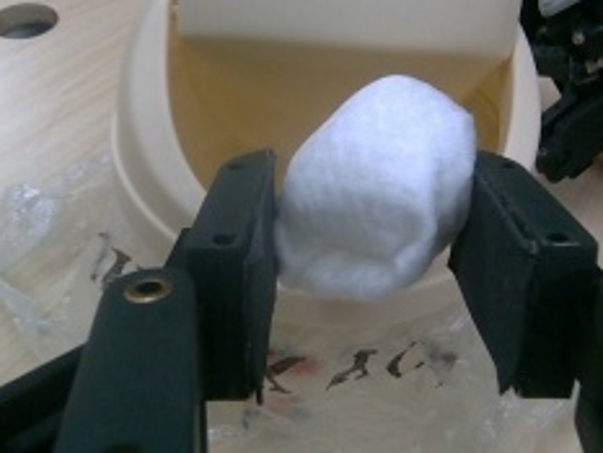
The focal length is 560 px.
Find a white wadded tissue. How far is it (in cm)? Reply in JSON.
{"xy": [379, 174], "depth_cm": 8.8}
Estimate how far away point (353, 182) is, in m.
0.089
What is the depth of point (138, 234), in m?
0.159
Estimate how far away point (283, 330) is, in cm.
15.1
